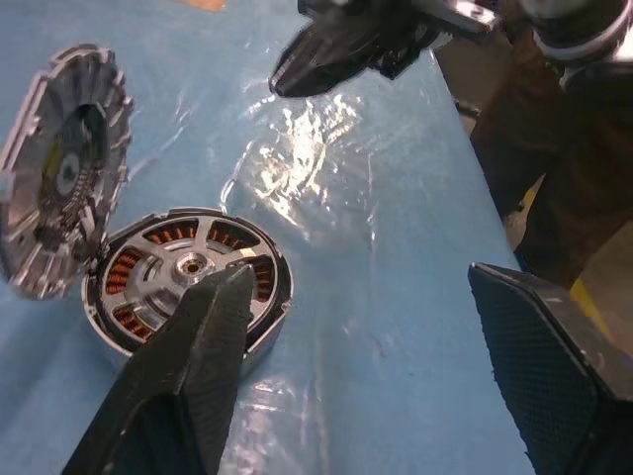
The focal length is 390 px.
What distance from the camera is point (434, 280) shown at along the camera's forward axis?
0.27 metres

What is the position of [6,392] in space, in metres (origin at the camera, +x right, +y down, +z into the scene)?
(-0.128, 0.062, 0.158)

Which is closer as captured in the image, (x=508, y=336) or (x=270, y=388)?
(x=508, y=336)

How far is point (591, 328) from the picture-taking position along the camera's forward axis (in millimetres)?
69

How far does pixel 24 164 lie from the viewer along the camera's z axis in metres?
0.11

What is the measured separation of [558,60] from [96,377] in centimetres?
39.2

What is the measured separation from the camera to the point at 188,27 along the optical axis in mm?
470

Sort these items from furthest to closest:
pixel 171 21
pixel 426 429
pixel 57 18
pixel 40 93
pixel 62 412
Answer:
pixel 171 21 → pixel 57 18 → pixel 426 429 → pixel 62 412 → pixel 40 93

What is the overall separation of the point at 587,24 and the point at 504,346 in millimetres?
308

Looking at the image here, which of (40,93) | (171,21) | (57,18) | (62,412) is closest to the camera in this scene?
(40,93)

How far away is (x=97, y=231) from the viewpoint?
6.68 inches

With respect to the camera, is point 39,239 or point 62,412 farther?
point 62,412

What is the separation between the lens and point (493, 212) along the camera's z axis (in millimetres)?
344

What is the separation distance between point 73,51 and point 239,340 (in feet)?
0.34

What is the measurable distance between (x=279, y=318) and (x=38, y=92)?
122 millimetres

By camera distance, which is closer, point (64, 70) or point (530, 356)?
point (530, 356)

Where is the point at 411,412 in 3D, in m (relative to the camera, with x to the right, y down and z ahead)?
(0.047, 0.086, 0.195)

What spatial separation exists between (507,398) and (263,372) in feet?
0.43

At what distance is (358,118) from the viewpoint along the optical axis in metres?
0.41

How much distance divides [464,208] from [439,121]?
0.532ft

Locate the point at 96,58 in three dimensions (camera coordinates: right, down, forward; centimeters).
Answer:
(-7.5, -6.2, 13.0)

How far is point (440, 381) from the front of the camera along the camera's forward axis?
0.21m

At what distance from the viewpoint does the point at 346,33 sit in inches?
7.11
